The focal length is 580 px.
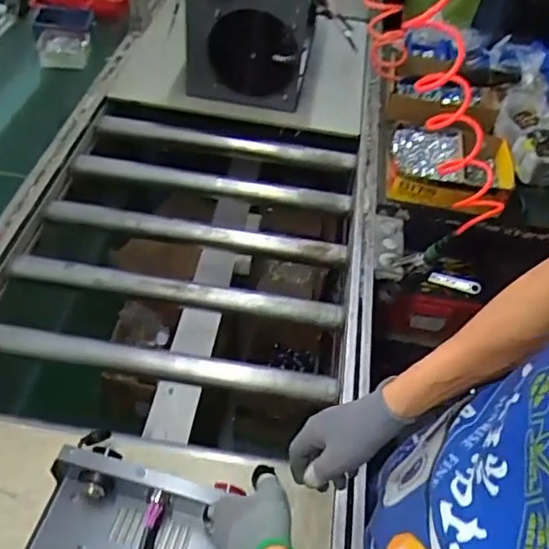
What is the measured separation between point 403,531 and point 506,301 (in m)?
0.223

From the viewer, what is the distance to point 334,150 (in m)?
1.272

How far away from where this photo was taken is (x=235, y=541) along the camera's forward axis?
56.2 cm

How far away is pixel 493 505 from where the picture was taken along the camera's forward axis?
0.369 meters

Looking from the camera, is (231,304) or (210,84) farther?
(210,84)

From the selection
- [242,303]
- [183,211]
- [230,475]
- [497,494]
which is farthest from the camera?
[183,211]

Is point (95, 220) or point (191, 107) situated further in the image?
point (191, 107)

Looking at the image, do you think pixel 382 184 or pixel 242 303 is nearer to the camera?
pixel 242 303

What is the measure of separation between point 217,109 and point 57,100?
0.384m

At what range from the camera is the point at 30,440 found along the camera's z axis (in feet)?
2.484

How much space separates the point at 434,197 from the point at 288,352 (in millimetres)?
689

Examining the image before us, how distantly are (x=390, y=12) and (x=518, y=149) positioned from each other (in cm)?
42.9

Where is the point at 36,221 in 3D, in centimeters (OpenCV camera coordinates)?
(-45.4, -10.2, 109.7)

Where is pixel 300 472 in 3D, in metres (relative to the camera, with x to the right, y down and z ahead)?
(0.030, 0.229, 0.665)

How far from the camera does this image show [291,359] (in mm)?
1658

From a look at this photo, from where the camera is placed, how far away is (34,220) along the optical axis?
109.2 cm

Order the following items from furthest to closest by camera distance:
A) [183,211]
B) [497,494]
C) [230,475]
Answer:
[183,211], [230,475], [497,494]

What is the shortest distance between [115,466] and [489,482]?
0.462 meters

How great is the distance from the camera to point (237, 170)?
4.390ft

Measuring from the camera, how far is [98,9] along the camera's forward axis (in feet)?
4.685

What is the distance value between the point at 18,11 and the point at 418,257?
1223mm

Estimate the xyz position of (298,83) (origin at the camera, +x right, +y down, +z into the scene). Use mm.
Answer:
(58, -460, 1389)

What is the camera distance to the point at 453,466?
428mm
